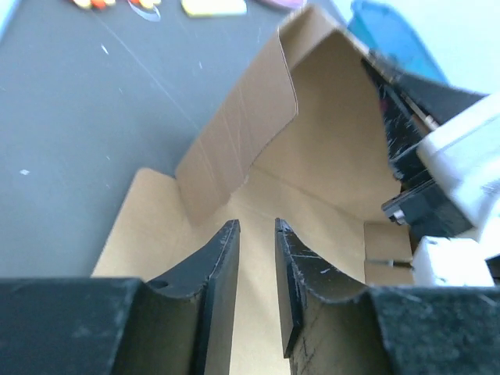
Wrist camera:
Operator: Is the matt brown cardboard paper box at <292, 150> still farther away than 30 cm along the line the tool tip is pointing?
Robot: no
Operator: Would the gripper have to move left or right to meet the matt brown cardboard paper box at <292, 150>?
Robot: Right, that's it.
